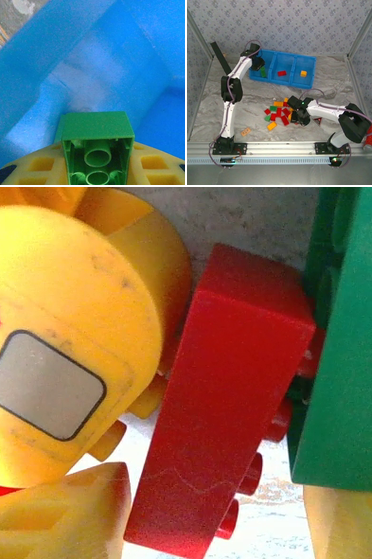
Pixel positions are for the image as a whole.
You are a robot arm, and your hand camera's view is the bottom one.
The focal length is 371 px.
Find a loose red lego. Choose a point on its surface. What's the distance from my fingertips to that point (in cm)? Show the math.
Where the fingertips would meet: at (218, 477), depth: about 9.3 cm
Loose red lego: at (226, 394), depth: about 6.2 cm
Forward = object depth - fingertip depth = 6.2 - 9.3 = -3.1 cm
Right of the fingertips: about 0.1 cm
Down from the fingertips: about -2.6 cm
Total distance = sqrt(forward^2 + right^2 + down^2) = sqrt((-3.1)^2 + 0.1^2 + (-2.6)^2) = 4.0 cm
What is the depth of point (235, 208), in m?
0.08
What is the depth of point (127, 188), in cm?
7.9
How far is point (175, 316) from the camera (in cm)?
7.1
